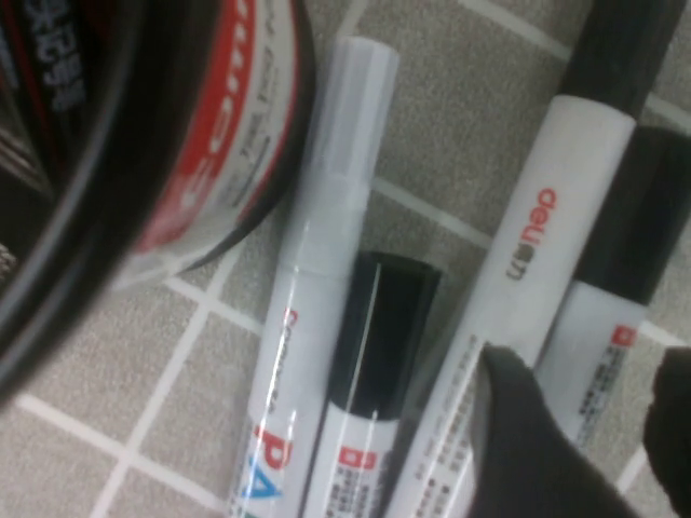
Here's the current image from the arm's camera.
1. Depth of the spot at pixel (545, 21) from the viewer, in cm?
12.3 centimeters
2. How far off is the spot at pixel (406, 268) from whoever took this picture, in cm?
11.9 centimeters
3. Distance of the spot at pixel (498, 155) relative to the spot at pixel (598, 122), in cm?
2.0 centimeters
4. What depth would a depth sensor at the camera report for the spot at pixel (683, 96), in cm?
12.4 centimeters
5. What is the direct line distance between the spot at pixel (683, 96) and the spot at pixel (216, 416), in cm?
11.2 centimeters
